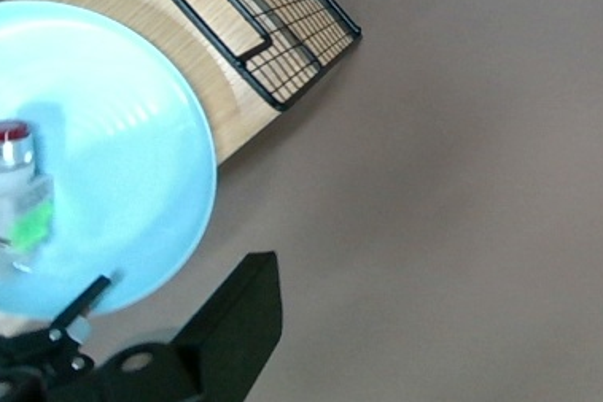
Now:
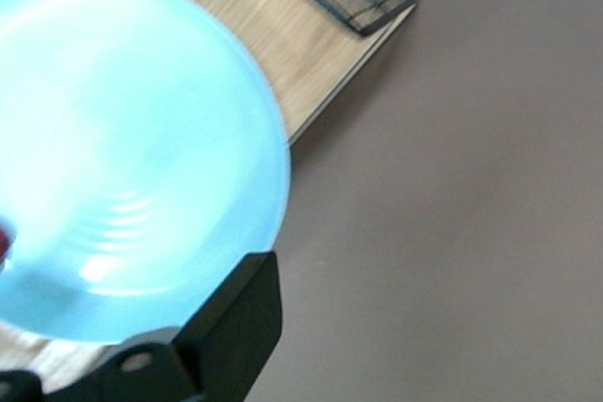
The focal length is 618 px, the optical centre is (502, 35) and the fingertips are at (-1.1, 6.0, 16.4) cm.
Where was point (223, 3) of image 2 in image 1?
[178, 44]
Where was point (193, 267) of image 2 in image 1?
[123, 261]
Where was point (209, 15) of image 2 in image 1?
[161, 53]
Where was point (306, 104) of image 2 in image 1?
[238, 137]
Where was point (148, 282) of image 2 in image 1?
[84, 266]
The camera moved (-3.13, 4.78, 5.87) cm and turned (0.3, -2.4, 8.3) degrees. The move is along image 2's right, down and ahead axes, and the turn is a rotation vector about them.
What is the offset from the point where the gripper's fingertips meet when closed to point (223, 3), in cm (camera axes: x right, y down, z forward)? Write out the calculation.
Match in image 1: (178, 44)
Lens distortion: small
With the camera's turn undone = (178, 44) rotated by (-0.3, 2.4, -8.3) degrees = (215, 91)
Disparity in y = 91 - 3 = 88 px
Pixels from centre = 91 - 35 = 56 px
Depth = (focal length * move down - pixels from centre * move ahead) / disparity = (618 * 4.78 - 56 * 5.87) / 88 = (2954.04 - 328.72) / 88 = 2625.32 / 88 = 29.8 cm
Right of the camera = (x - centre x) * depth / focal length = (223 - 502) * 29.8 / 618 = -13.5 cm
Down from the camera = (y - centre y) * depth / focal length = (3 - 35) * 29.8 / 618 = -1.5 cm
Offset = (right, down, depth) - fingertips = (-13.5, -1.5, 29.8) - (-1.1, 6.0, 16.4) = (-12.4, -7.5, 13.4) cm
Would closing now pinch that exact spot? no
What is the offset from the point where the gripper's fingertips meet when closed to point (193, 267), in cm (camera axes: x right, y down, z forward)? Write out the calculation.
Match in image 1: (123, 261)
Lens distortion: small
With the camera's turn undone = (123, 261) rotated by (-0.3, 2.4, -8.3) degrees = (193, 309)
Disparity in y = 309 - 267 = 42 px
Pixels from centre = 309 - 35 = 274 px
Depth = (focal length * move down - pixels from centre * move ahead) / disparity = (618 * 4.78 - 274 * 5.87) / 42 = (2954.04 - 1608.38) / 42 = 1345.66 / 42 = 32.0 cm
Right of the camera: about -16.2 cm
Down from the camera: about 12.1 cm
Offset = (right, down, depth) - fingertips = (-16.2, 12.1, 32.0) - (-1.1, 6.0, 16.4) = (-15.1, 6.1, 15.6) cm
Would closing now pinch that exact spot? no
